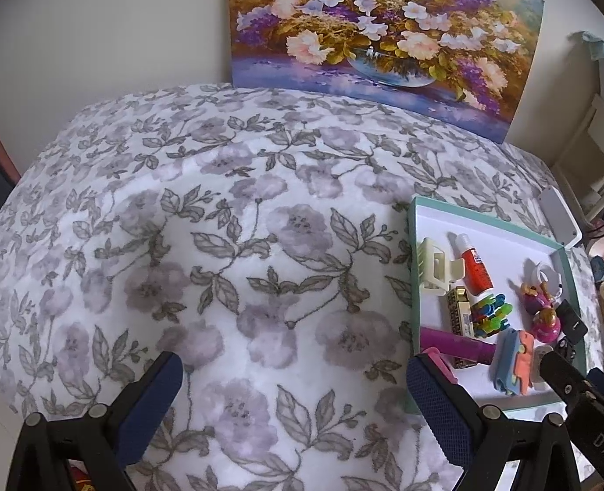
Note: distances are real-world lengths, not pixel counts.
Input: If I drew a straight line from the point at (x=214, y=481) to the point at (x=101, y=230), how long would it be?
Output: roughly 0.316 m
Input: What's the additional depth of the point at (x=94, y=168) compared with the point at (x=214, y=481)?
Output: roughly 0.201 m
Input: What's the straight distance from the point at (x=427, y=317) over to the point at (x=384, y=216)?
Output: roughly 0.126 m
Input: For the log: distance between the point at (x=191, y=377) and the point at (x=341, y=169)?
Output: roughly 0.294 m
